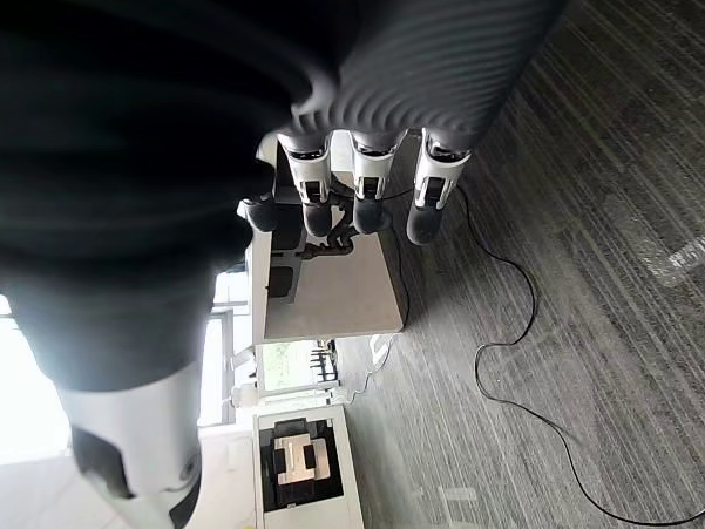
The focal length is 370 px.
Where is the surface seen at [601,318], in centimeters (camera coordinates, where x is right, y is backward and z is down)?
(54.1, -81.6, 11.9)

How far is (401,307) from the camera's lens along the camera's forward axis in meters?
1.758

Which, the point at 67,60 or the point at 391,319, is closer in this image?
the point at 67,60

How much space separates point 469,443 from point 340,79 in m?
1.428

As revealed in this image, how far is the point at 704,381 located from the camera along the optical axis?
63.7 cm

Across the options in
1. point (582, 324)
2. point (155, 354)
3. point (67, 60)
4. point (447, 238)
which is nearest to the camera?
point (67, 60)

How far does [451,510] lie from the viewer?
54.65 inches

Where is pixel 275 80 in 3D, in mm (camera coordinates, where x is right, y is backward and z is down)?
(-14, -68, -34)

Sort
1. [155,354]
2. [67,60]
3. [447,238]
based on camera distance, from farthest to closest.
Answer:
[447,238] → [155,354] → [67,60]

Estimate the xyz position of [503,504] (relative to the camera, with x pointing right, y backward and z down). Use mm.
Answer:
(461, -1111, 737)

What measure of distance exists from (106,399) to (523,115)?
1148 mm

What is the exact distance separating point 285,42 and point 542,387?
1104 millimetres

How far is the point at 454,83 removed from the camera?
86 millimetres

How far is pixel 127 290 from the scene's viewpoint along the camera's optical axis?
6.3 centimetres

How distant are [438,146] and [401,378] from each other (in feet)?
5.811

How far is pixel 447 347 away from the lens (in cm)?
138.8

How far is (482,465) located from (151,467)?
1.331 meters

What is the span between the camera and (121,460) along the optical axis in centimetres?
11.2

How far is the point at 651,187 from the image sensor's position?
72.0 centimetres

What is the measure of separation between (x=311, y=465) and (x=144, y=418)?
2.516 meters

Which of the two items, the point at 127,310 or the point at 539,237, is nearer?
the point at 127,310

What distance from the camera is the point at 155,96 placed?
56 mm
